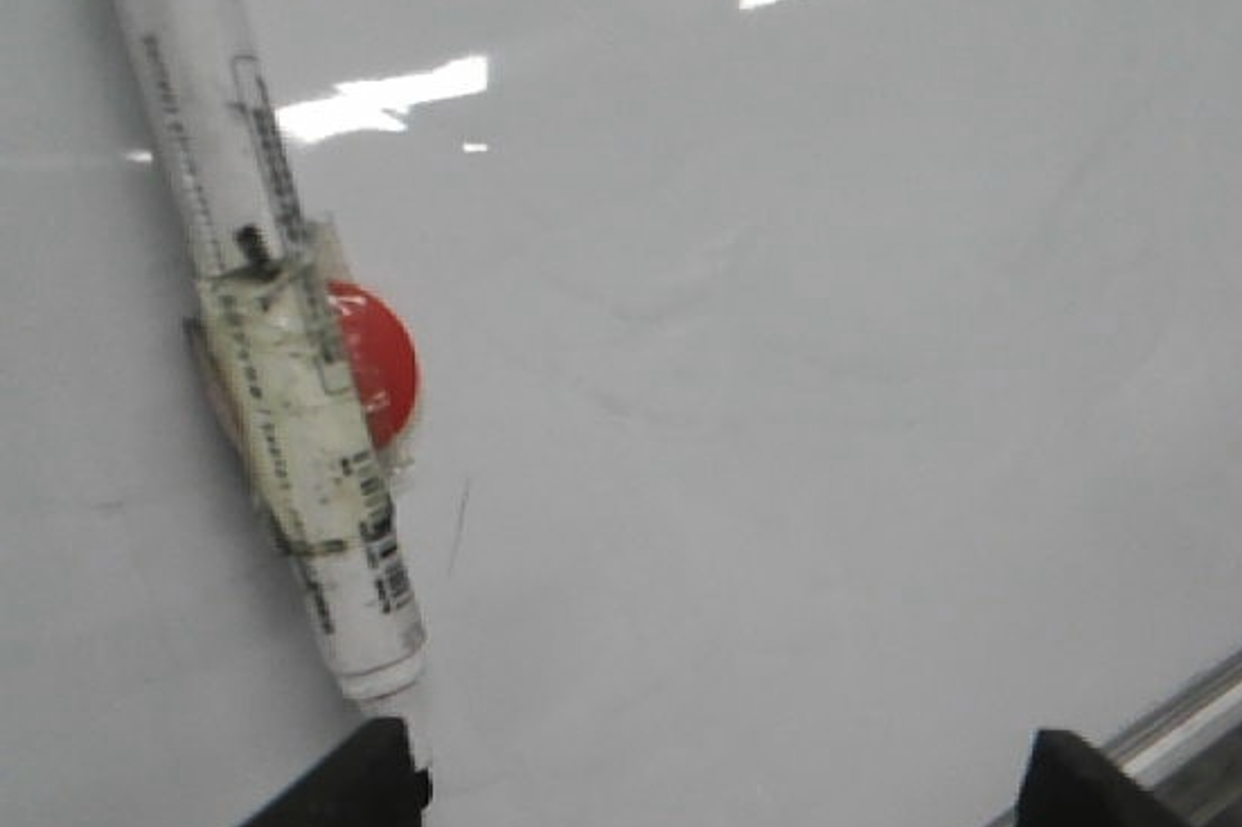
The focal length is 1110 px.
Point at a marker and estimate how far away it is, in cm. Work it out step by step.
Position in the image: (278, 363)
Edge pixels: (206, 357), (335, 318)
Apparent size = √((335 − 206)² + (357 − 318)²) = 135 px
Real size ≈ 1.8 cm
Depth = focal length × real size ÷ apparent size = 1110 × 1.8 ÷ 135 = 14.8 cm
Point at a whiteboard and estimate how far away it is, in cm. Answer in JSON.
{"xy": [925, 363], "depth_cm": 23.3}
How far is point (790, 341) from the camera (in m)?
0.216
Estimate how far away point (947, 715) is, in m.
0.258
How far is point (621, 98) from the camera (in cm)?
18.9
